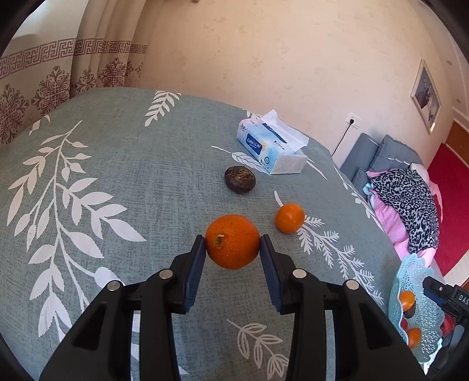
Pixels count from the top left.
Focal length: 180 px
As the camera sees it, how much left or right, up or down, and forward or back does the dark brown round fruit at (240, 179) need to travel to get to the tissue pack at (270, 146)? Round it.
right 5 centimetres, up 6 centimetres, forward 6 centimetres
Does the dark brown round fruit at (240, 179) have a width smaller than 9 centimetres?
yes
